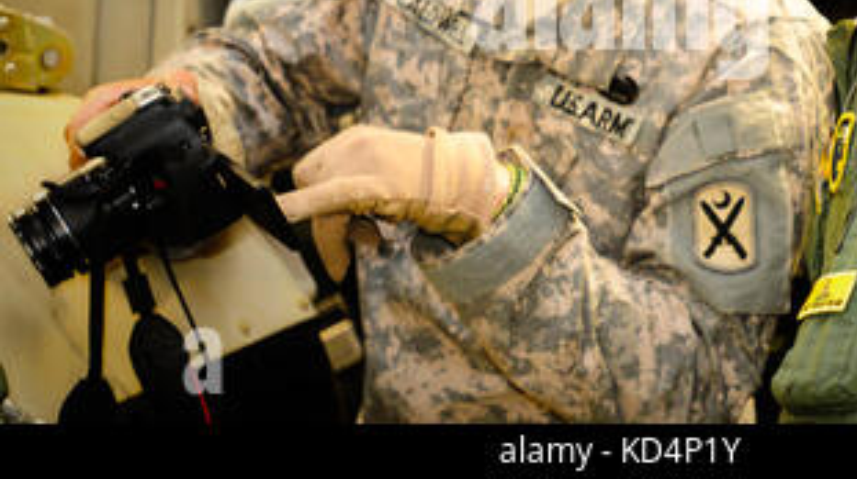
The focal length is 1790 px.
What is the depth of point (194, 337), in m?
1.186
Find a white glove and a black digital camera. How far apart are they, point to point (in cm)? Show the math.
White glove: pixel (398, 185), depth ≈ 125.5 cm
Black digital camera: pixel (141, 191), depth ≈ 116.8 cm
Offset in the image plane ≈ 15.6 cm
Depth offset = 125.5 - 116.8 = 8.7 cm
Straight-line distance = √(offset in the image plane² + depth offset²) = √(15.6² + 8.7²) = 17.9 cm
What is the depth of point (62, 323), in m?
1.212
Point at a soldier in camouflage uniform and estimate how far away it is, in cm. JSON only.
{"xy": [560, 130], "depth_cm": 146.8}
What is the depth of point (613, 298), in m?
1.331
